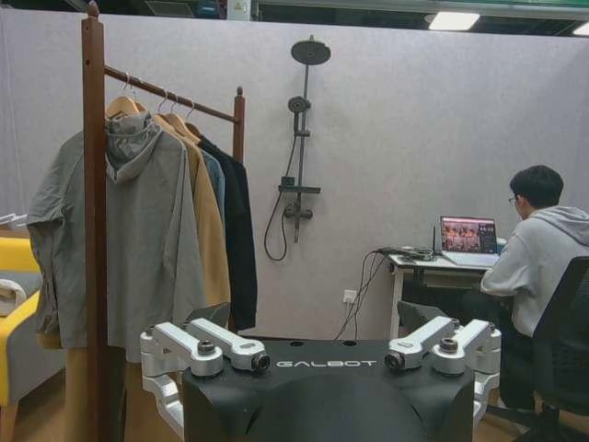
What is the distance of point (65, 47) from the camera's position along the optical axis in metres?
2.443

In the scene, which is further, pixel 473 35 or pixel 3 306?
pixel 473 35

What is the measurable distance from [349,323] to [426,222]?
0.873 metres

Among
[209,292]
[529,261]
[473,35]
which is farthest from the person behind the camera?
[473,35]

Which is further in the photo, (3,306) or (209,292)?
(3,306)

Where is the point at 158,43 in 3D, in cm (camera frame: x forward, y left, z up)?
(237.8, 91.5, 120.7)

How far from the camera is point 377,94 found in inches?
93.18

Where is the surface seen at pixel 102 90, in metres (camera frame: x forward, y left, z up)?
(0.930, 0.503, 0.351)

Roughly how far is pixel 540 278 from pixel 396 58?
5.291 ft

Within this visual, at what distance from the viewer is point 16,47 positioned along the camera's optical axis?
2.480m

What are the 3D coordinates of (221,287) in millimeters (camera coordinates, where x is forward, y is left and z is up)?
(1084, 226, -185)

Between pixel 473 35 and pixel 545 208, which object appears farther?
pixel 473 35

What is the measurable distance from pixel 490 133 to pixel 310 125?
118.9 centimetres

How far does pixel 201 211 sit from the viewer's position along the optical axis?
1.026m

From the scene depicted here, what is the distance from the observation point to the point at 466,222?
2.260 m

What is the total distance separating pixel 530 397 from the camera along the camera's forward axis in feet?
5.559

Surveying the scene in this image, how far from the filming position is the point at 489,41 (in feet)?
7.596

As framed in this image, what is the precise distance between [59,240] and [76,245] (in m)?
0.044

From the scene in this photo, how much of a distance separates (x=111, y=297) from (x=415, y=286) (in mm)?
1636

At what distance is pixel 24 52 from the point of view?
2478 mm

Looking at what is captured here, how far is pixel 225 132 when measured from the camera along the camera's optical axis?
2418mm

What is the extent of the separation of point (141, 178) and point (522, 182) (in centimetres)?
159.6

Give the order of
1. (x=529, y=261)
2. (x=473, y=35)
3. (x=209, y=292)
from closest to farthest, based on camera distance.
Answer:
(x=209, y=292) < (x=529, y=261) < (x=473, y=35)
